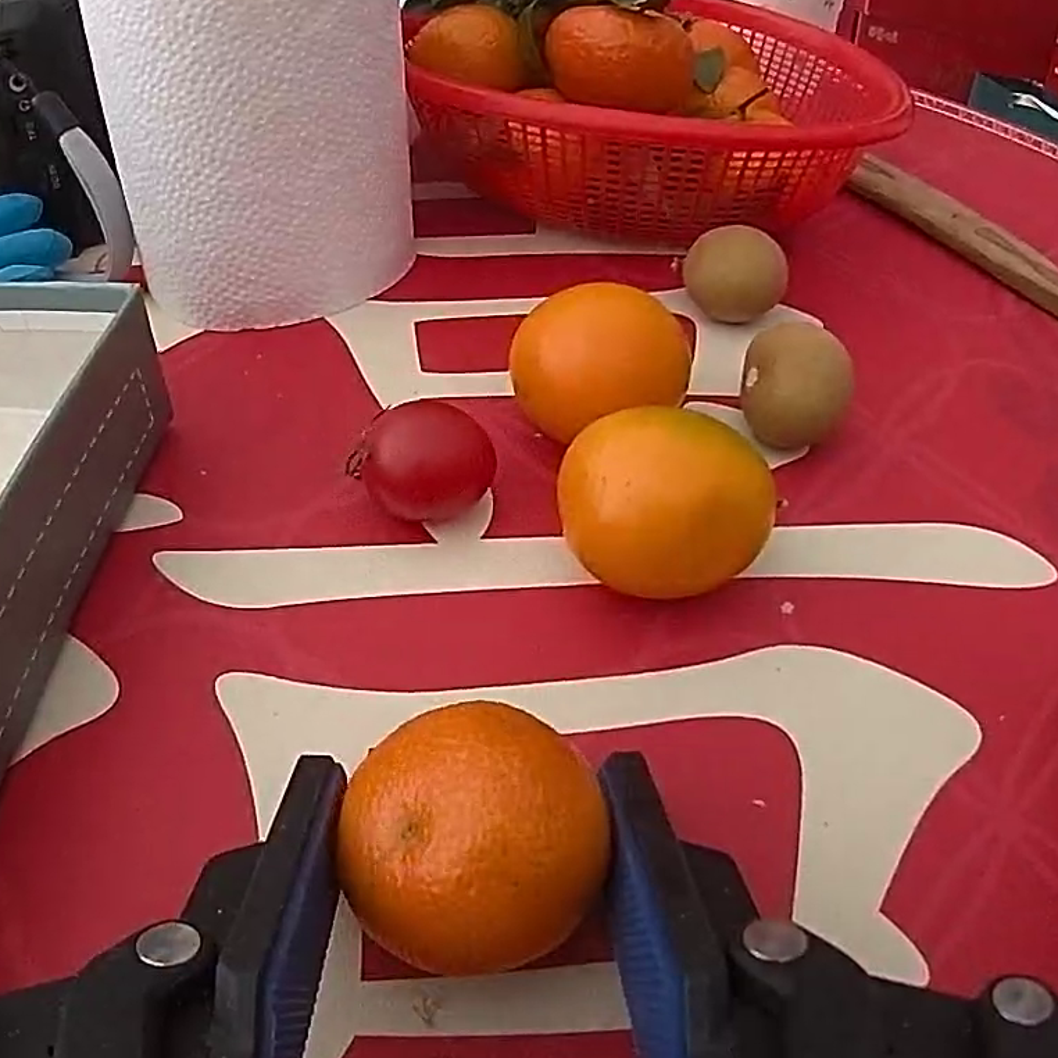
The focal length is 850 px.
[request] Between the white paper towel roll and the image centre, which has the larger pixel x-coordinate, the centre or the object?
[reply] The centre
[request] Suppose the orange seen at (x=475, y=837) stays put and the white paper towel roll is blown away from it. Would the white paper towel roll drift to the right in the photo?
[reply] No
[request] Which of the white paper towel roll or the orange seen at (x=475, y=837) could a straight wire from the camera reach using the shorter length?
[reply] The orange
